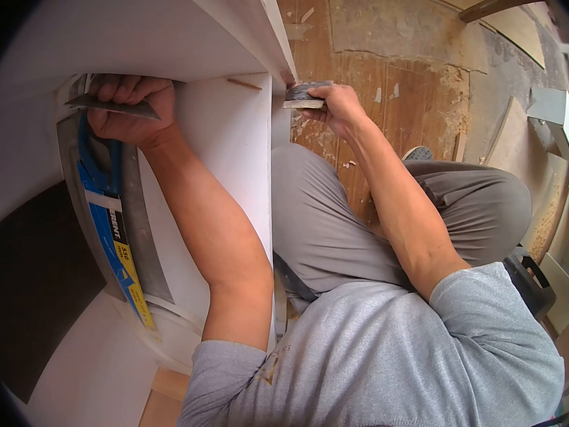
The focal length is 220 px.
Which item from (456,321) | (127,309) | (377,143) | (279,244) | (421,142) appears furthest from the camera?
(421,142)

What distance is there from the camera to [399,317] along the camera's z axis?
0.23 metres

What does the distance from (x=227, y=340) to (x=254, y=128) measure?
272 millimetres

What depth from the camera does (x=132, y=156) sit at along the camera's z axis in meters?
0.30

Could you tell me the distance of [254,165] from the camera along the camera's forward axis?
0.968ft

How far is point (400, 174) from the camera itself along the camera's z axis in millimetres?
308

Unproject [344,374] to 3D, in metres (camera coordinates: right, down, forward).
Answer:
(0.061, 0.168, 0.177)

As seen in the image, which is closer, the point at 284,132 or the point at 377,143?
the point at 377,143

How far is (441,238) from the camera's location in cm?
27.5

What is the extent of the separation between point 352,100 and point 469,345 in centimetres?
39.9

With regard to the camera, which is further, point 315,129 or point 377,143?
point 315,129

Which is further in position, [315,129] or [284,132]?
[315,129]

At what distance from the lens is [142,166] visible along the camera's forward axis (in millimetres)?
316

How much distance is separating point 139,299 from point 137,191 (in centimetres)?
29.7

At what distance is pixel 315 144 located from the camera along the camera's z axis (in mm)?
685

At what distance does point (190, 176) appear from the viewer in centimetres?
25.8

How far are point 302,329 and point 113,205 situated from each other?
15.83 inches

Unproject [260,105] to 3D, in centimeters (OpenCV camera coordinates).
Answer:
(-3.3, -14.0, 25.8)

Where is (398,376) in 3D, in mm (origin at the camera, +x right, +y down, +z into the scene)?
(110, 159, 148)

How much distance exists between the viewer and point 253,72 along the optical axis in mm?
241

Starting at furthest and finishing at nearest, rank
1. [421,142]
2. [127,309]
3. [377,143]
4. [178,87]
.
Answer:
[421,142], [127,309], [377,143], [178,87]

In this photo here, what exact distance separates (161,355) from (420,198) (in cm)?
98.1

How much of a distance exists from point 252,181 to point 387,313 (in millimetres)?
259
